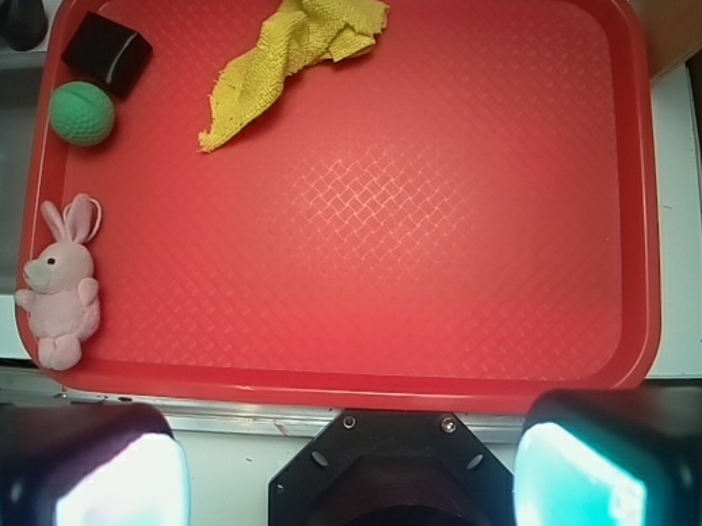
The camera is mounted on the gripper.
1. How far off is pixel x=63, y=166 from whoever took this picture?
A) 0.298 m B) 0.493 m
A) 0.298 m
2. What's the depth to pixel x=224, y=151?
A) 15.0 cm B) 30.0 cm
B) 30.0 cm
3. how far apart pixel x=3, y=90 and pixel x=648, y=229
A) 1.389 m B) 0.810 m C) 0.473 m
C) 0.473 m
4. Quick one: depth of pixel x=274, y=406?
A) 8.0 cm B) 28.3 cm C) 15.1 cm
B) 28.3 cm
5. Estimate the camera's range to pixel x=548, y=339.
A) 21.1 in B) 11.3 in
B) 11.3 in
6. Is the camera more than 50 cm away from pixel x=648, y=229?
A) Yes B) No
B) No
